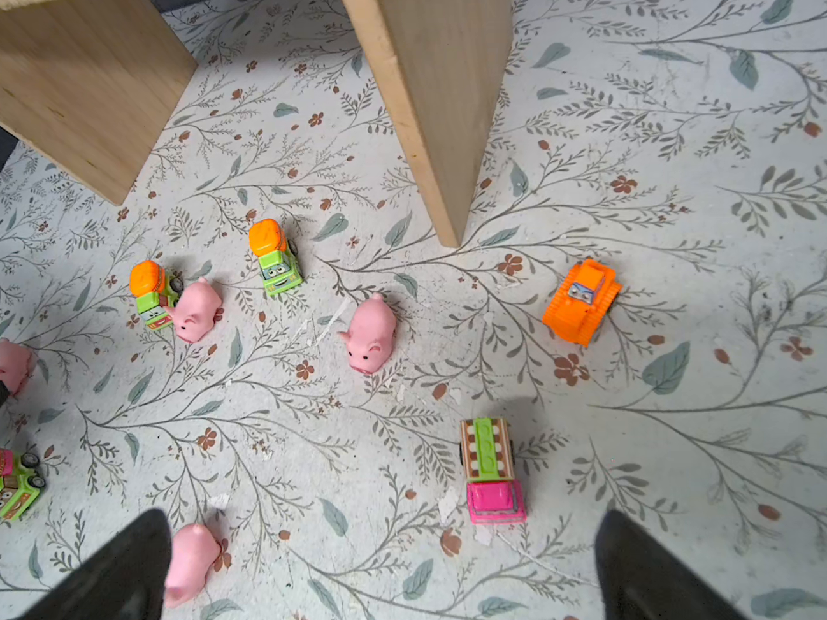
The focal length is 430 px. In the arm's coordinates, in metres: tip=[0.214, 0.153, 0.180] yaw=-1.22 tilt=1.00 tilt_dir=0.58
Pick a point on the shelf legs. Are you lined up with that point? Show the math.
Shelf legs: pixel (430, 114)
Spot straight below the gripper: (484, 533)
Offset right in the image ≈ 0.009 m (as if seen from straight overhead; perspective puts the point's pixel left of the landing spot)
Offset up in the image ≈ 0.181 m
Image right, in the arm's axes = (cos(yaw), sin(yaw)) = (cos(-1.22), sin(-1.22)) = (0.344, -0.939)
Image up, in the arm's axes = (-sin(yaw), cos(yaw)) = (0.939, 0.344)
Move = offset right * image right + offset up * image up = 0.009 * (0.344, -0.939) + 0.181 * (0.939, 0.344) = (0.173, 0.054) m
Target = tip + move = (0.214, 0.153) + (0.173, 0.054) = (0.387, 0.207) m
Distance to move = sqrt(0.173^2 + 0.054^2) = 0.181 m
Lined up (within 0.02 m)? 0.181 >= 0.02, so no
